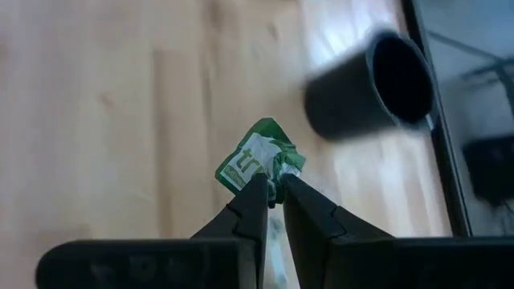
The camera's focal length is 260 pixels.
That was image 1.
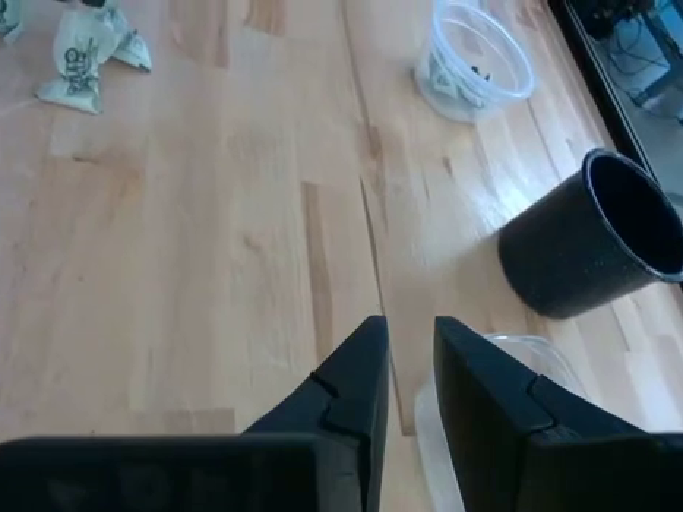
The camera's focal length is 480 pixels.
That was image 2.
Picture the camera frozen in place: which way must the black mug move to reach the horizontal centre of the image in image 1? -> left
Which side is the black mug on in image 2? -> right
